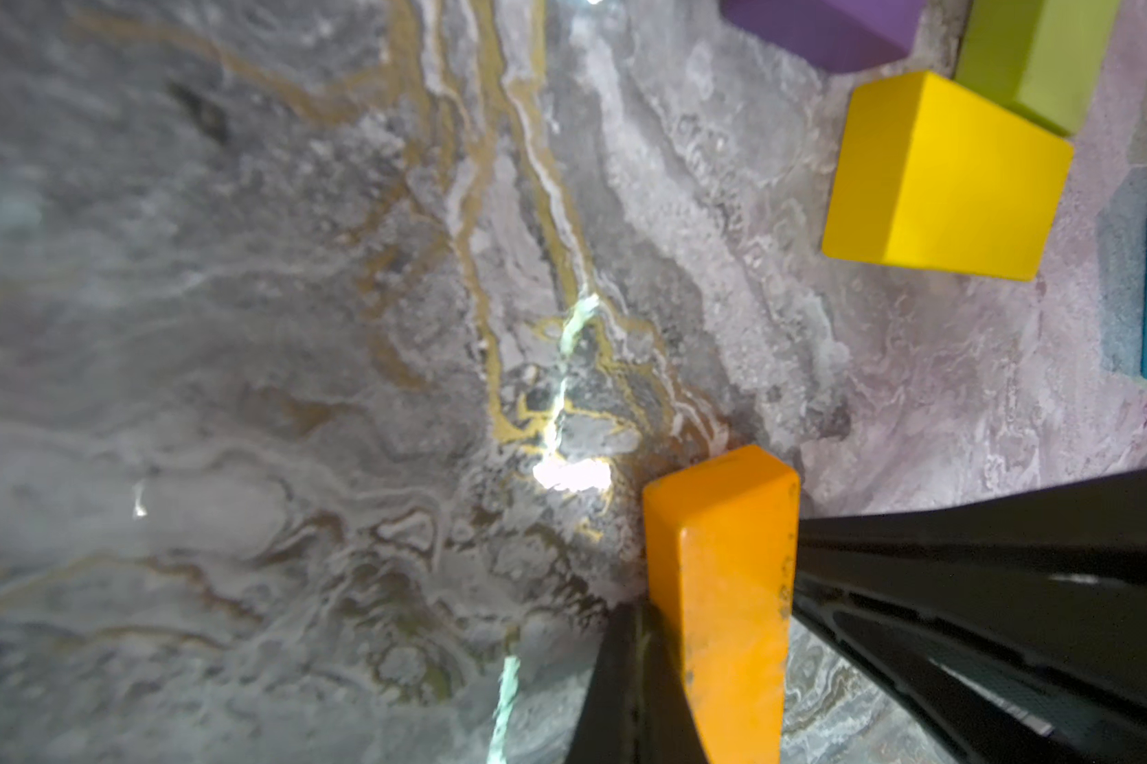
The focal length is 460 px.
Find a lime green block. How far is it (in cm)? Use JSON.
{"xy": [1036, 31], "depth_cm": 8.8}
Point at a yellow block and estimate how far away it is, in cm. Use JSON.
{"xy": [944, 174], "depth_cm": 8.5}
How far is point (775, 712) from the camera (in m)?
0.106
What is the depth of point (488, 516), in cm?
7.5
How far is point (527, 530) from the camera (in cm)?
8.0
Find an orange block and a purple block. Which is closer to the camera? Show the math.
Orange block: pixel (723, 603), depth ≈ 8.7 cm
Purple block: pixel (836, 11), depth ≈ 6.4 cm
Depths: 6.4 < 8.7
Answer: purple block
